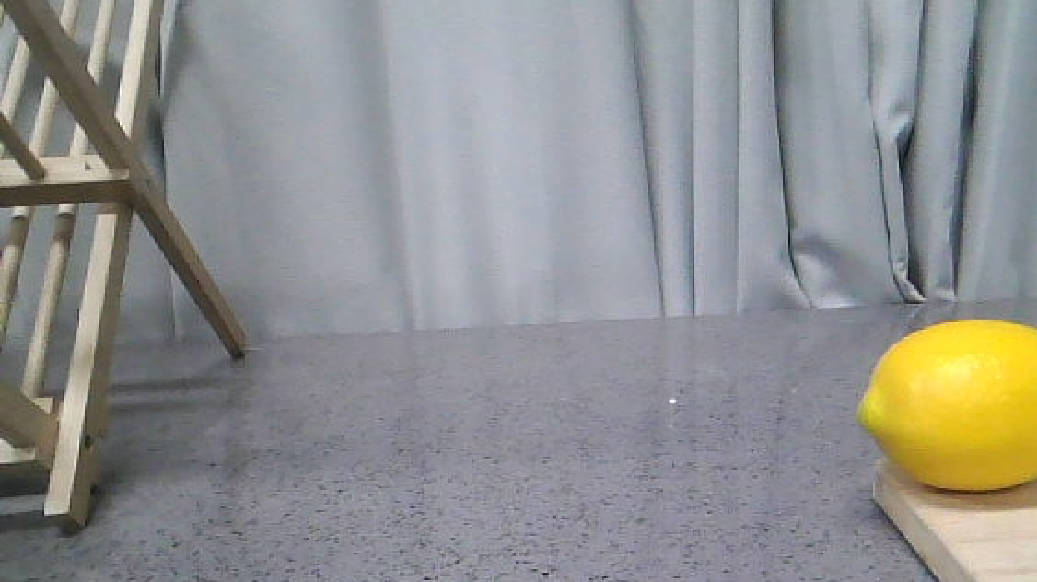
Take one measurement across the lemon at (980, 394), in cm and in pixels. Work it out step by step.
True size ≈ 6.3 cm
Edges: (980, 321), (980, 490)
Size in the image = 490 − 321 = 169 px
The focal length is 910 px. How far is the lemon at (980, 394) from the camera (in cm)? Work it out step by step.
Distance = focal length × true size / size in the image = 910 × 6.3 / 169 = 33.9 cm
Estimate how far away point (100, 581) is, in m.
0.35
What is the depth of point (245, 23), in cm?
61.8
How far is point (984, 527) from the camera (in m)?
0.32
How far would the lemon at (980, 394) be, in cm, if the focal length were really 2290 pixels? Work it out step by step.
Distance = focal length × true size / size in the image = 2290 × 6.3 / 169 = 85.4 cm
